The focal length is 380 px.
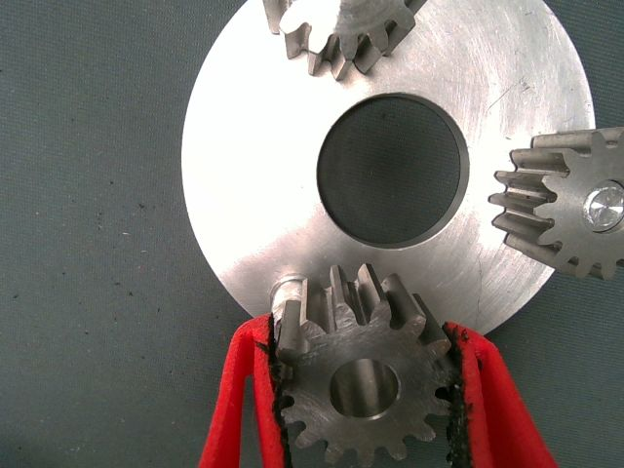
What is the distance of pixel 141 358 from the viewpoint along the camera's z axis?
14.5cm

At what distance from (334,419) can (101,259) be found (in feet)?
0.337

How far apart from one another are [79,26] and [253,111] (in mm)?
61

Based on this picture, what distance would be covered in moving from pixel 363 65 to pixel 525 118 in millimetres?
59

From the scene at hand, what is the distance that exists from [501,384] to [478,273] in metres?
0.070

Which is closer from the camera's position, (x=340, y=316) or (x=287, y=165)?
(x=340, y=316)

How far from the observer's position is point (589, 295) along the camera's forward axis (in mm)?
150

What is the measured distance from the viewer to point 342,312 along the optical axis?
80mm

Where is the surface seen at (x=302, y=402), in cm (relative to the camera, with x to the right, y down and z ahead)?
(-0.3, 3.5, 8.2)

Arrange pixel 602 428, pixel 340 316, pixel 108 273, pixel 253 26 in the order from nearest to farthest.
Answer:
pixel 340 316, pixel 253 26, pixel 108 273, pixel 602 428

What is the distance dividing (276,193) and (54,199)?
0.255 ft

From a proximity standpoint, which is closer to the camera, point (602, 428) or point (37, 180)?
point (37, 180)

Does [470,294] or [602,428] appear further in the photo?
[602,428]

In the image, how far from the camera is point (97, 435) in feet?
0.498

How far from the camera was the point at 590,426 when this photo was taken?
164 mm

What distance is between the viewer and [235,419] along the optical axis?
7.0 centimetres

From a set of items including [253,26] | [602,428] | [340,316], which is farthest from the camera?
[602,428]

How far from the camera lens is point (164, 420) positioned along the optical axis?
0.152 m

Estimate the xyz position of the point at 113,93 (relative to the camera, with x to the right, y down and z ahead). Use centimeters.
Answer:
(-6.7, -4.8, 12.4)

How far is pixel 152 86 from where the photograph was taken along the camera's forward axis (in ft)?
0.408

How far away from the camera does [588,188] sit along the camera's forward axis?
0.104 meters

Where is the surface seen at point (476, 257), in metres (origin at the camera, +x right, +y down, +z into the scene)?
(0.057, 0.007, 0.137)

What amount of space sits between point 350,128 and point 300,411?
9.0 centimetres
